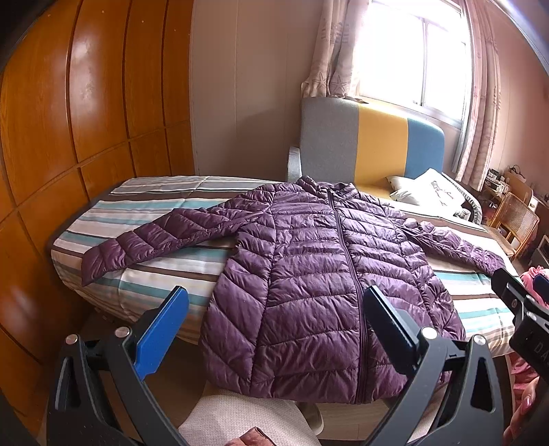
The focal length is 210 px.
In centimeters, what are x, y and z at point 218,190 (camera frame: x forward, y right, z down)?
(65.9, -17.9, -12.7)

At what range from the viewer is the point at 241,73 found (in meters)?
1.269

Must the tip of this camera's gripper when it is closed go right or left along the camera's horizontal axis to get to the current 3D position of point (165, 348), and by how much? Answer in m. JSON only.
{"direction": "left", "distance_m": 0.050}

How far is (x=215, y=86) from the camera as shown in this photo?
4.415 ft

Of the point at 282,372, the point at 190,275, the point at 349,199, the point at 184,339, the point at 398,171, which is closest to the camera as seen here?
the point at 282,372

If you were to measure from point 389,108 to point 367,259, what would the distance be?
53.48 inches

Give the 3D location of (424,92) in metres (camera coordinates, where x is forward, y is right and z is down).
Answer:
(1.129, 1.243, -1.135)

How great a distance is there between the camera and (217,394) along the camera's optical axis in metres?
0.225

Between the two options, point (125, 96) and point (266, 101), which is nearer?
point (125, 96)

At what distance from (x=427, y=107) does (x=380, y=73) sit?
49.1 centimetres

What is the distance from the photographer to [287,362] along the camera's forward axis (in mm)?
236

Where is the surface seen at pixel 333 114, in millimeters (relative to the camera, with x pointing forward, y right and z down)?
(1142, 369, -715)

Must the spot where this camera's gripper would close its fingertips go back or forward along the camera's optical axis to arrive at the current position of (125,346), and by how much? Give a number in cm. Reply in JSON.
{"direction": "back", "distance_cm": 7.6}

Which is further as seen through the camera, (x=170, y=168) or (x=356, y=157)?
(x=170, y=168)

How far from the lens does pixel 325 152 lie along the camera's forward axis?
1231 mm

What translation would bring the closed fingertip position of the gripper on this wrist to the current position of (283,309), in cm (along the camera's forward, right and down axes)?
(15.3, 1.3, 7.9)

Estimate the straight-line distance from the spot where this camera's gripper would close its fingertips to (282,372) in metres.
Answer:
0.184

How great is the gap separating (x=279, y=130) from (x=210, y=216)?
4.173ft

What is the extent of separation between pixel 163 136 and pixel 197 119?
42.3 centimetres

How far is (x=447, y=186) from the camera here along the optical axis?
908 mm

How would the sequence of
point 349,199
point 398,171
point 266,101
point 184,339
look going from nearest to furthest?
point 184,339, point 349,199, point 398,171, point 266,101

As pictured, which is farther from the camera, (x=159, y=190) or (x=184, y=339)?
(x=159, y=190)

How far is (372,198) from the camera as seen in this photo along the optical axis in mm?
595

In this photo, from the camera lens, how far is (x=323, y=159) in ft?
4.098

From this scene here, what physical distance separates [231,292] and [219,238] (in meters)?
0.179

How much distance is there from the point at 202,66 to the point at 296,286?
1787 mm

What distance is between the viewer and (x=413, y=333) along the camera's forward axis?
0.064 metres
